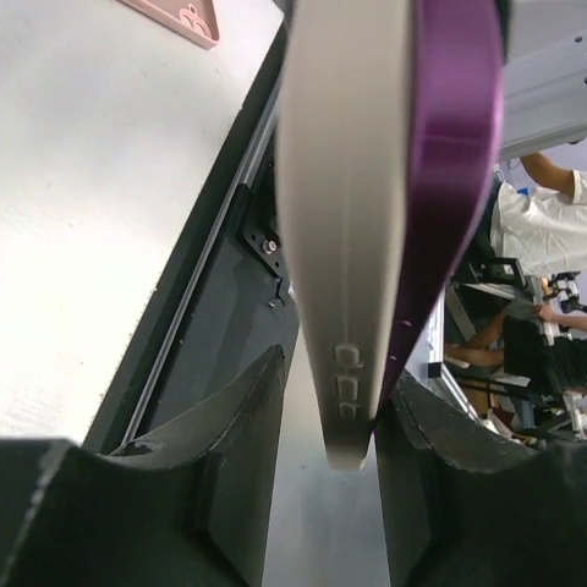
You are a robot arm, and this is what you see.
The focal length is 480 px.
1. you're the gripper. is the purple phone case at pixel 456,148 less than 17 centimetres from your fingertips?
Yes
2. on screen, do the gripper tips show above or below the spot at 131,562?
Above
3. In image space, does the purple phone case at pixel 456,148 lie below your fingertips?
No
